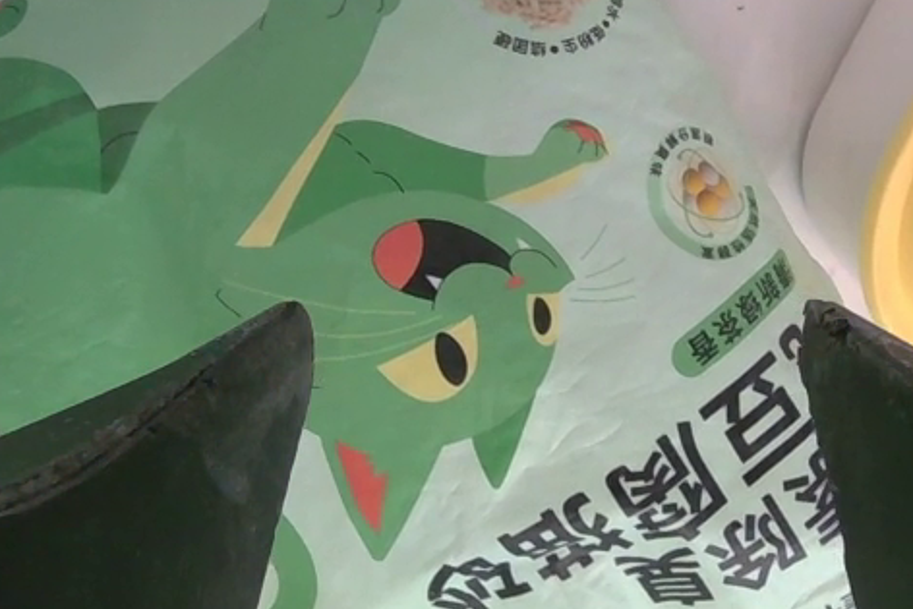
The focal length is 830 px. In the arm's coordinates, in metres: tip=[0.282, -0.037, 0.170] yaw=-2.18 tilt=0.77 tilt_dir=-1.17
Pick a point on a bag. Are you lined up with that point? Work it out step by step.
Bag: at (356, 107)
Spot straight below the gripper: (437, 237)
Gap right in the image ≈ -0.013 m
Gap up in the image ≈ 0.031 m
Image right, in the arm's axes = (cos(yaw), sin(yaw)) = (cos(-2.18), sin(-2.18)) = (-0.572, -0.820)
Image up, in the arm's axes = (-sin(yaw), cos(yaw)) = (0.820, -0.572)
Move = gap right · image right + gap up · image up = -0.013 · (-0.572, -0.820) + 0.031 · (0.820, -0.572) = (0.033, -0.007) m
Target = tip + move = (0.282, -0.037) + (0.033, -0.007) = (0.315, -0.044) m
Distance to move = √(0.033² + (-0.007)²) = 0.034 m
Lined up (within 0.02 m)? 0.034 ≥ 0.02, so no
